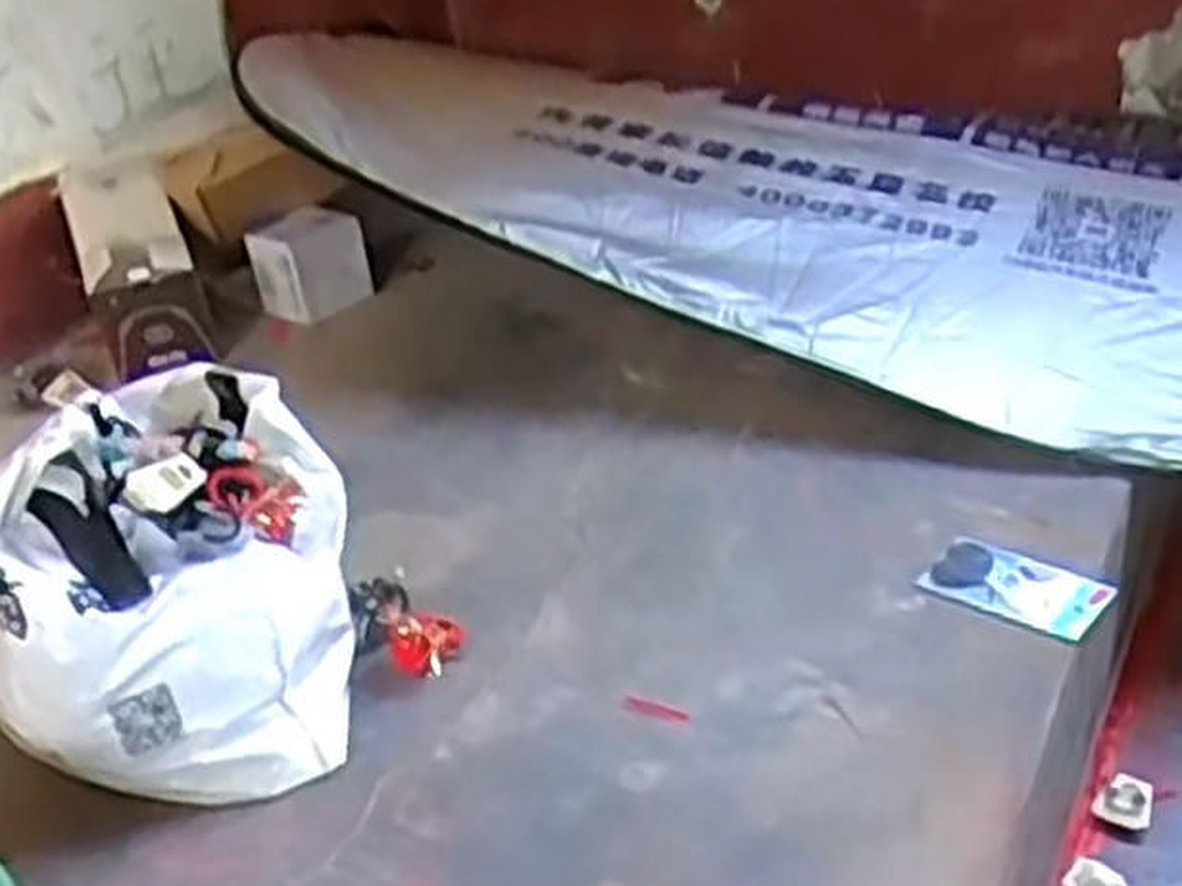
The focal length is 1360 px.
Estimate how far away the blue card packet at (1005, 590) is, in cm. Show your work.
Edges: (935, 559), (1099, 618)
True span: about 13.3 cm
Apparent span = sqrt((1099 - 935)^2 + (618 - 559)^2) = 174 px
Distance from the camera = focal length * true span / apparent span = 1360 * 13.3 / 174 = 104.0 cm
